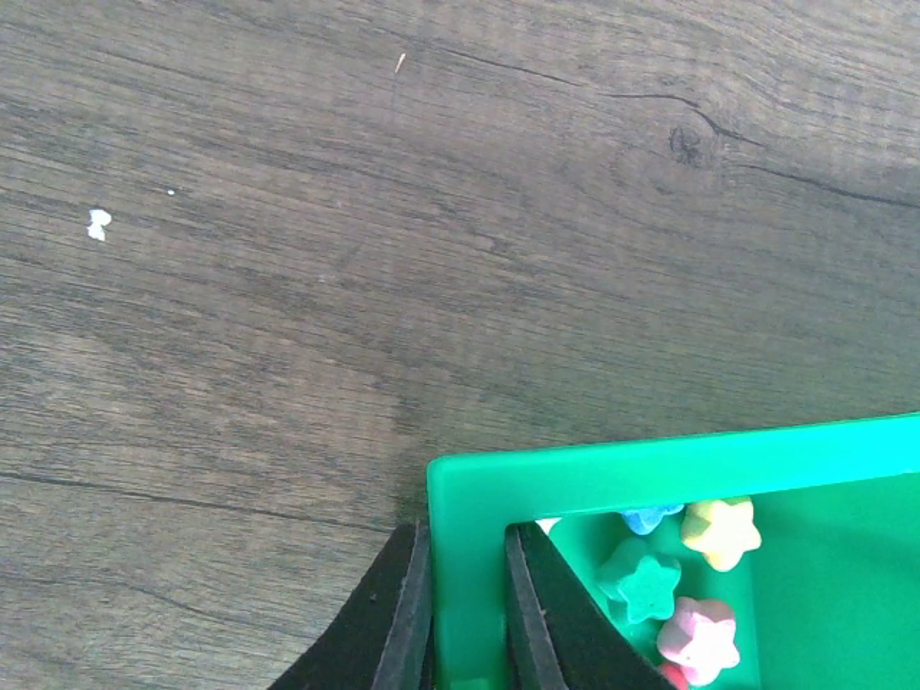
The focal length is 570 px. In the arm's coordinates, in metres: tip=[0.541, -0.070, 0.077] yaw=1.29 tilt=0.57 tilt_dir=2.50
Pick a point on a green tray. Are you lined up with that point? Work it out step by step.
Green tray: pixel (825, 600)
Going straight down, the gripper lands at: (418, 496)
Offset right in the image ≈ 0.102 m
Offset up in the image ≈ -0.027 m
Image right, in the arm's axes = (cos(yaw), sin(yaw)) = (cos(1.29), sin(1.29)) = (0.277, 0.961)
Image up, in the arm's axes = (-sin(yaw), cos(yaw)) = (-0.961, 0.277)
Move = offset right × image right + offset up × image up = 0.102 × (0.277, 0.961) + (-0.027) × (-0.961, 0.277) = (0.054, 0.091) m
New position = tip + move = (0.541, -0.070) + (0.054, 0.091) = (0.595, 0.021) m
Length of the move = √(0.054² + 0.091²) = 0.106 m
Lined up (within 0.02 m)? 0.106 ≥ 0.02, so no
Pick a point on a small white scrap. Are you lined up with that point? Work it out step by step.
Small white scrap: pixel (101, 219)
Going straight down, the gripper lands at: (418, 496)
Offset right in the image ≈ -0.083 m
Offset up in the image ≈ 0.075 m
Image right, in the arm's axes = (cos(yaw), sin(yaw)) = (cos(1.29), sin(1.29)) = (0.277, 0.961)
Image up, in the arm's axes = (-sin(yaw), cos(yaw)) = (-0.961, 0.277)
Move = offset right × image right + offset up × image up = -0.083 × (0.277, 0.961) + 0.075 × (-0.961, 0.277) = (-0.095, -0.059) m
New position = tip + move = (0.541, -0.070) + (-0.095, -0.059) = (0.446, -0.129) m
Length of the move = √((-0.095)² + (-0.059)²) = 0.112 m
Lined up (within 0.02 m)? 0.112 ≥ 0.02, so no
